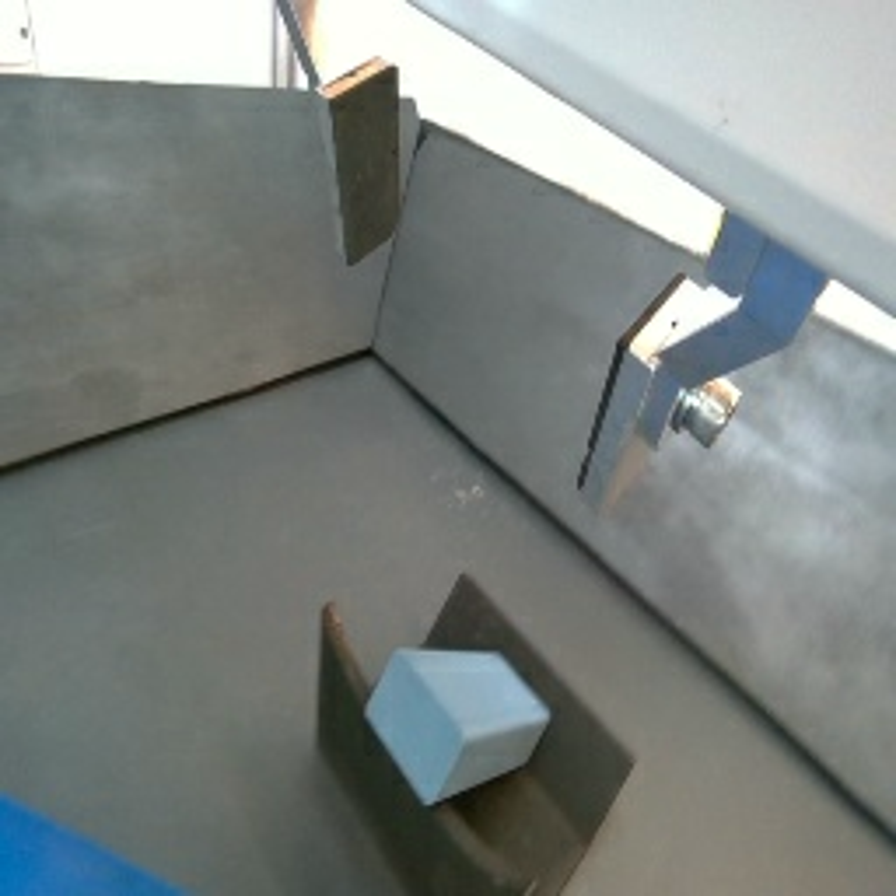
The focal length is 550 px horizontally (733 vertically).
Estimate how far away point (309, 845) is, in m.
0.25
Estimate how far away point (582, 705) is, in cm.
28.2
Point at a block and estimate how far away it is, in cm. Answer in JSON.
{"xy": [453, 722], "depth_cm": 20.6}
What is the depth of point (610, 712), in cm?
32.9
